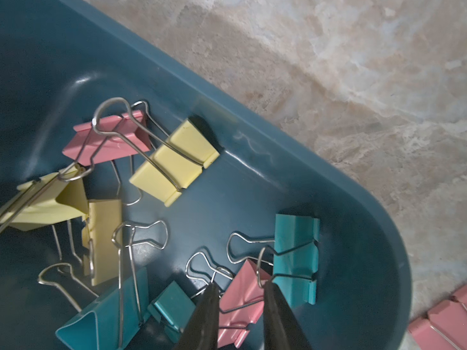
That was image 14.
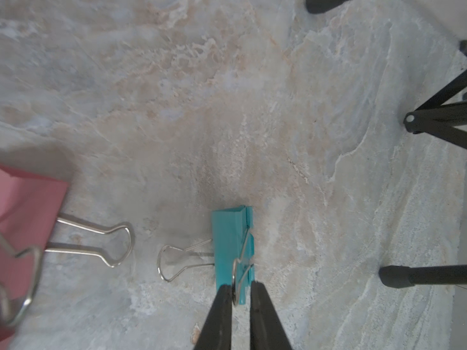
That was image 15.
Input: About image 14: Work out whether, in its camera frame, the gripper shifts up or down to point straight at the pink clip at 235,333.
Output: Camera frame says down.
